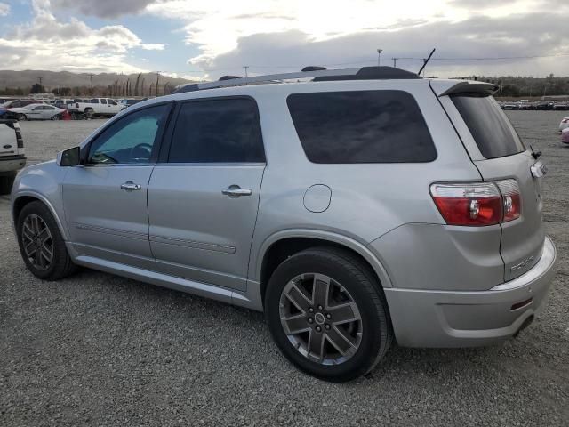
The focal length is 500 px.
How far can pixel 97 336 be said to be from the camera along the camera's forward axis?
3.71 meters

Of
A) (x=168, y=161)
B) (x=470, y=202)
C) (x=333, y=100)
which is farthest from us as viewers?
(x=168, y=161)

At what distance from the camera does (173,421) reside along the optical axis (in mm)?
2736

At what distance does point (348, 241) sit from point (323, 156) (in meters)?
0.56

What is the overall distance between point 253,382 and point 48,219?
9.09 feet

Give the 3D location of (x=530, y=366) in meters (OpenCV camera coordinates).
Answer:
(1.57, 0.98, 3.22)

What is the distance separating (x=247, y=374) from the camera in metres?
3.20

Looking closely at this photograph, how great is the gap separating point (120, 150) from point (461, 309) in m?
3.03

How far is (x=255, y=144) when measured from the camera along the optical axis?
3.37 meters

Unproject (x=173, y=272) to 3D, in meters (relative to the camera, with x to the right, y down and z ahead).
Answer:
(-0.85, 0.45, 3.87)

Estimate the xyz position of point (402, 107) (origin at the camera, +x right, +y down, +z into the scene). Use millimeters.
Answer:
(673, -607, 2873)

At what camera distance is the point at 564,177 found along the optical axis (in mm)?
10922

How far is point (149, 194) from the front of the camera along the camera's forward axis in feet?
12.5

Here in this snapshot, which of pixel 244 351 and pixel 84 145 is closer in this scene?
pixel 244 351

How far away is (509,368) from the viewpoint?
3.20 meters

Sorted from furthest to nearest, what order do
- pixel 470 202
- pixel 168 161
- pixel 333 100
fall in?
pixel 168 161 > pixel 333 100 > pixel 470 202

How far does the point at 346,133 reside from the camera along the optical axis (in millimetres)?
3014

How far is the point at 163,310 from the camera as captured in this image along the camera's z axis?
13.8ft

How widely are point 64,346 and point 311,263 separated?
6.33ft

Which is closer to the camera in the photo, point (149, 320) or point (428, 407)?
point (428, 407)

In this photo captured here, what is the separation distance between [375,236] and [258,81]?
1582mm

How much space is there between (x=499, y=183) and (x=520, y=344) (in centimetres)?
143
